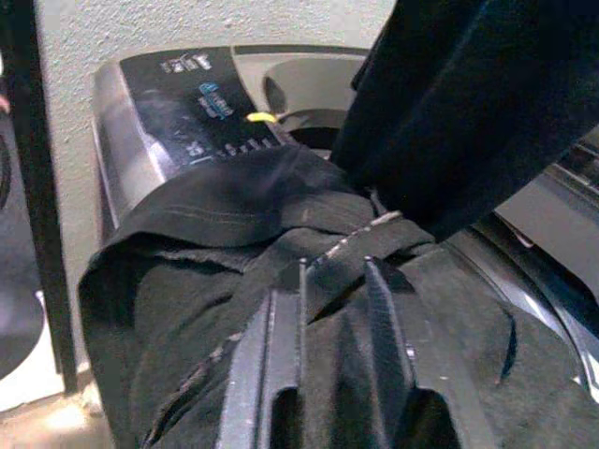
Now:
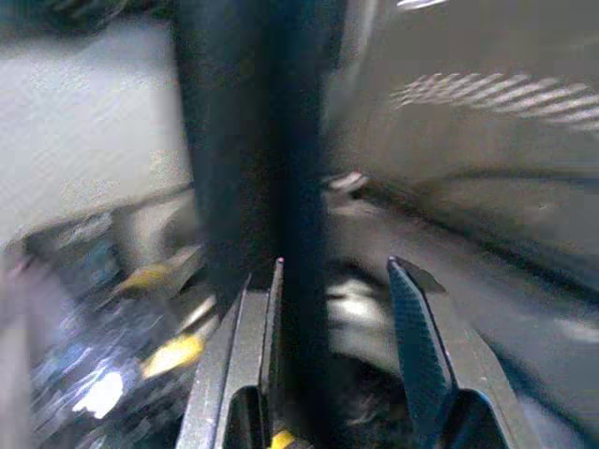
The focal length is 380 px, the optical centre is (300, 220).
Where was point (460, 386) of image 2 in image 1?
on the gripper
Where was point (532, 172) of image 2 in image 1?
out of view
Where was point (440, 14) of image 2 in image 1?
out of view
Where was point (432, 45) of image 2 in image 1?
out of view
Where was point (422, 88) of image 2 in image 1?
out of view
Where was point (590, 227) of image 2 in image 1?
out of view
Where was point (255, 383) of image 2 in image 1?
on the gripper
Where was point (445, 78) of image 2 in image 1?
out of view
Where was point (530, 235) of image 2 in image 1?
out of view
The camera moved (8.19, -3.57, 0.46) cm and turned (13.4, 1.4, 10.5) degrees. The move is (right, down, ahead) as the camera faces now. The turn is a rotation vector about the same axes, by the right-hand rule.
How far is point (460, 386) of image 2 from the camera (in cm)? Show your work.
Same point in image 1: it moves with the camera, so can't triangulate
Depth ≈ 6.8 cm
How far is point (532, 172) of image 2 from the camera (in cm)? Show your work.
Same point in image 1: out of view, so can't triangulate
Depth ≈ 34.4 cm
